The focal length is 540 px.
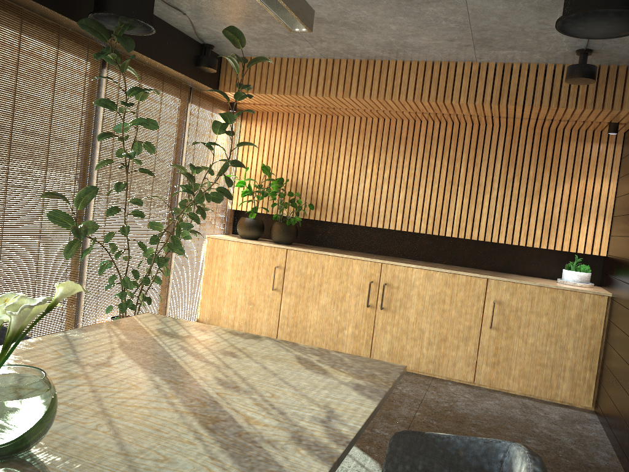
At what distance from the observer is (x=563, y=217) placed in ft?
21.1

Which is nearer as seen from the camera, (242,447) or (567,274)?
(242,447)

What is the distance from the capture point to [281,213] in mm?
7617

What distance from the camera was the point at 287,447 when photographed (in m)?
1.93

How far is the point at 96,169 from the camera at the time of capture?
4.84m

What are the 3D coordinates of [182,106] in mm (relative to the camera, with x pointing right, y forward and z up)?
(-1554, 6424, 1532)

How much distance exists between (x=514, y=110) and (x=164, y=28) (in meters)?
3.90

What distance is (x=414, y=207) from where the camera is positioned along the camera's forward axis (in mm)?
7002

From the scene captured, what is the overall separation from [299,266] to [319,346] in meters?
1.03

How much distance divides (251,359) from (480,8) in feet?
10.6

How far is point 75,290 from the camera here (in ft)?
5.50

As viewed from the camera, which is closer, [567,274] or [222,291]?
[567,274]

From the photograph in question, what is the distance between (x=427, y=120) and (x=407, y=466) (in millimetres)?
5463

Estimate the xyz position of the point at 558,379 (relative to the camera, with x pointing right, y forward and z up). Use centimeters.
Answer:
(264, 590, -155)

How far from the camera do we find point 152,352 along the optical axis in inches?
113

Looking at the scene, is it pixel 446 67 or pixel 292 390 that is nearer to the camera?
pixel 292 390

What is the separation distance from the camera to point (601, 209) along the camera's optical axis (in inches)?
248

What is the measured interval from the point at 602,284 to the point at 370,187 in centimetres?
305

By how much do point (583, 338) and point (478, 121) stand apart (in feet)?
9.00

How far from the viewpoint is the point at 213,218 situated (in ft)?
24.4

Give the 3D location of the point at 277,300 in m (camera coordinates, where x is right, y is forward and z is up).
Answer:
(-0.47, 6.99, -0.83)

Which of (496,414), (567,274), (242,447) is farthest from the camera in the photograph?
(567,274)

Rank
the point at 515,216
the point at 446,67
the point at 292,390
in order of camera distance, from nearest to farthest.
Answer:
the point at 292,390 → the point at 446,67 → the point at 515,216
